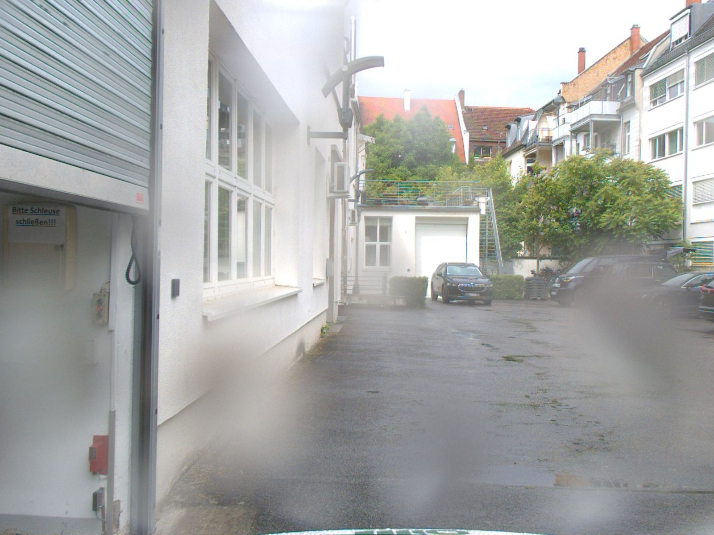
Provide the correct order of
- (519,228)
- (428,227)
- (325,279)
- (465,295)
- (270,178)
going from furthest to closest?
(519,228)
(428,227)
(465,295)
(325,279)
(270,178)

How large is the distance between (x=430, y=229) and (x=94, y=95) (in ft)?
102

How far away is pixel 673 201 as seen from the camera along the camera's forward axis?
36784 mm

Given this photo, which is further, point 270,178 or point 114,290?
point 270,178

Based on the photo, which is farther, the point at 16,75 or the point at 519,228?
the point at 519,228

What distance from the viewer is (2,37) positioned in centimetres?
234

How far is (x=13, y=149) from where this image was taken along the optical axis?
2.42 metres

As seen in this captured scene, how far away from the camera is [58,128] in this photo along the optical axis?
2764mm

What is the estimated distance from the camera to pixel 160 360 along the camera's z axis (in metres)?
3.93

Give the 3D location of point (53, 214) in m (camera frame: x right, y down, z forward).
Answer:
(-1.48, -0.25, 3.56)

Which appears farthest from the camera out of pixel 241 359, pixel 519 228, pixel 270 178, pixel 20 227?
pixel 519 228

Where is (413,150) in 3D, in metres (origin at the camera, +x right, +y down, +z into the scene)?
(5.05, -9.91, 63.56)

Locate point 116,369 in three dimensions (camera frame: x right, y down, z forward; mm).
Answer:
(-1260, 513, 3817)

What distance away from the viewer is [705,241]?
37.1 metres

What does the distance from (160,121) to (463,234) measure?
1201 inches

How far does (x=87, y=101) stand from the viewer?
2.92m

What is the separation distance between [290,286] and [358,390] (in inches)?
88.6

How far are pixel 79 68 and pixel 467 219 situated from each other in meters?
31.4

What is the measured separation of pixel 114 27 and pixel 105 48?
96mm

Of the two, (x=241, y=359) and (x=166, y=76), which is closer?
(x=166, y=76)

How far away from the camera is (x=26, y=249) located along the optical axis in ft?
12.2

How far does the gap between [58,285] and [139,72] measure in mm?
1118

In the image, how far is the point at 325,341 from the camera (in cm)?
1273
